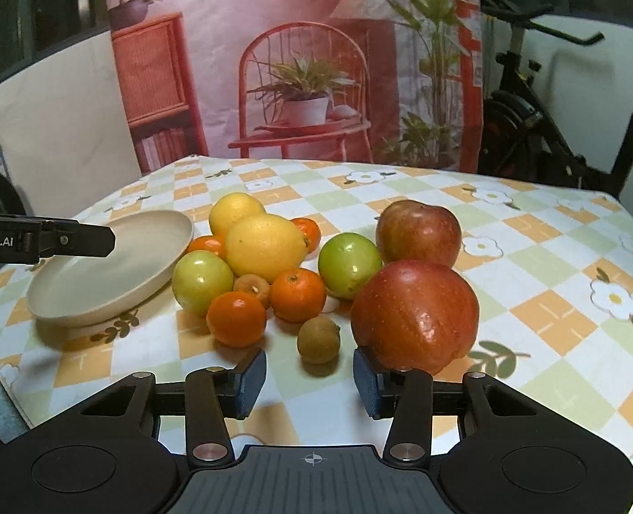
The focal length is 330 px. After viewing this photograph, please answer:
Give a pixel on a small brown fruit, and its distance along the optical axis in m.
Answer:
[318, 340], 0.186 m

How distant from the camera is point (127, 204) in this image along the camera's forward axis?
0.491m

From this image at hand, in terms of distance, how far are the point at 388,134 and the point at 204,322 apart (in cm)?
103.2

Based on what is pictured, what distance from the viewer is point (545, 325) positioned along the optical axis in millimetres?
195

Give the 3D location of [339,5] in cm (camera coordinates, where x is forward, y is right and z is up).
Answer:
(81.5, 7.5, 77.6)

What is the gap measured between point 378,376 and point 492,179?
1.507ft

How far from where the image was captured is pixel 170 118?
83.8cm

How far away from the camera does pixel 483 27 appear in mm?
979

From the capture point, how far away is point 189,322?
9.34 inches

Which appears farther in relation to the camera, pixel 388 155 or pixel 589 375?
pixel 388 155

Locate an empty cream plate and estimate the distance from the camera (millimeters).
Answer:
(100, 285), 286 millimeters

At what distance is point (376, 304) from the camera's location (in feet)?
0.524

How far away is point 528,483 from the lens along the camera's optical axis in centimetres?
4.0

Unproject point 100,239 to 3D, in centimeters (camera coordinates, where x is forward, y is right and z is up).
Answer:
(16.6, -12.5, 1.2)

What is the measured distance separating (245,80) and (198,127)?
191mm

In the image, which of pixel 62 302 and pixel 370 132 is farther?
pixel 370 132

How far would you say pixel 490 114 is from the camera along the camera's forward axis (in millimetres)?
1178

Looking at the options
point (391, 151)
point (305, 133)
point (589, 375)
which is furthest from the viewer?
point (391, 151)

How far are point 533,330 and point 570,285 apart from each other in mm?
81
